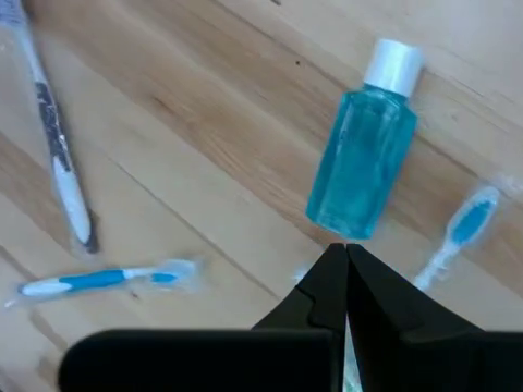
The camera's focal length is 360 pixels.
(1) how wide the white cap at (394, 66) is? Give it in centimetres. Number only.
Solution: 2.1
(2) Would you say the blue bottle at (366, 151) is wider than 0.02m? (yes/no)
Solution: Yes
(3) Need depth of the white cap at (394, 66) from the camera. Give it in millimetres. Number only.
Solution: 150
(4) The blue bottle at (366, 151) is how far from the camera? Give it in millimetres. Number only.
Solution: 162
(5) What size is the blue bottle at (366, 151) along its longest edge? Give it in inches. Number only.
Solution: 3.5
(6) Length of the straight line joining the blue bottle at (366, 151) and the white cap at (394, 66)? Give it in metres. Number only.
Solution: 0.038
